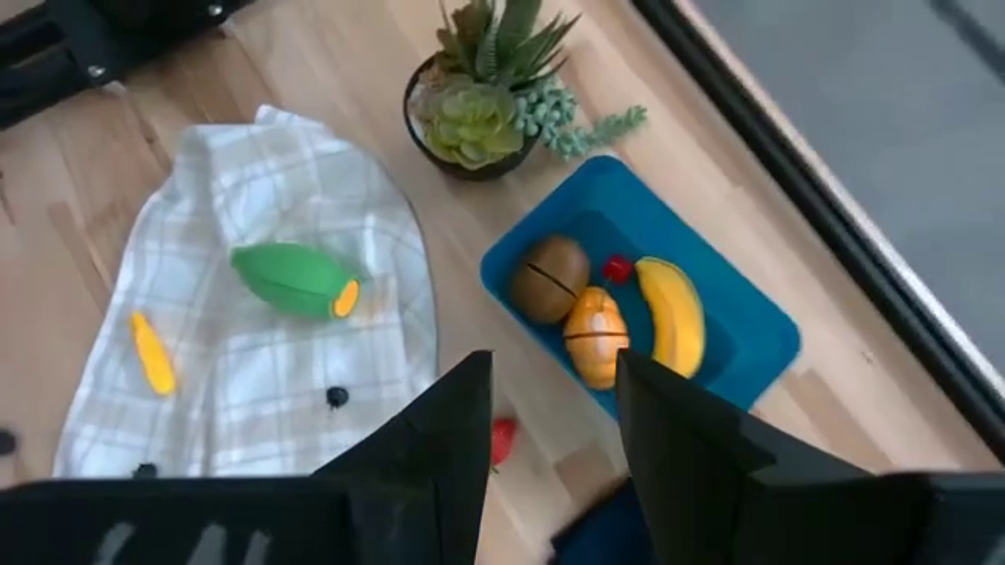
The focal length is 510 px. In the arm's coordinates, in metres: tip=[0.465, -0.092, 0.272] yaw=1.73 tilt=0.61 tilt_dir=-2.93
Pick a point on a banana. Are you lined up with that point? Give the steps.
Banana: at (672, 314)
Where the gripper would land, going straight down: (540, 401)
Offset right in the picture: about 0.092 m
Offset up in the picture: about 0.058 m
Picture right, in the arm's axes = (cos(yaw), sin(yaw)) = (cos(1.73), sin(1.73)) = (-0.159, 0.987)
Picture up, in the arm's axes = (-sin(yaw), cos(yaw)) = (-0.987, -0.159)
Move = offset right * picture right + offset up * picture up = 0.092 * (-0.159, 0.987) + 0.058 * (-0.987, -0.159) = (-0.072, 0.082) m
Goal = tip + move = (0.465, -0.092) + (-0.072, 0.082) = (0.393, -0.010) m
Length of the move = sqrt((-0.072)^2 + 0.082^2) = 0.109 m
Lined up (within 0.02 m)? 0.109 >= 0.02, so no
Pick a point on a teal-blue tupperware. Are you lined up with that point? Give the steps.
Teal-blue tupperware: at (738, 339)
Where the gripper would land, going straight down: (540, 401)
Offset right in the picture: about 0.150 m
Offset up in the picture: about 0.045 m
Picture right, in the arm's axes = (cos(yaw), sin(yaw)) = (cos(1.73), sin(1.73)) = (-0.159, 0.987)
Picture up, in the arm's axes = (-sin(yaw), cos(yaw)) = (-0.987, -0.159)
Move = offset right * picture right + offset up * picture up = 0.150 * (-0.159, 0.987) + 0.045 * (-0.987, -0.159) = (-0.068, 0.141) m
Goal = tip + move = (0.465, -0.092) + (-0.068, 0.141) = (0.397, 0.049) m
Length of the move = sqrt((-0.068)^2 + 0.141^2) = 0.157 m
Lined up (within 0.02 m)? 0.157 >= 0.02, so no
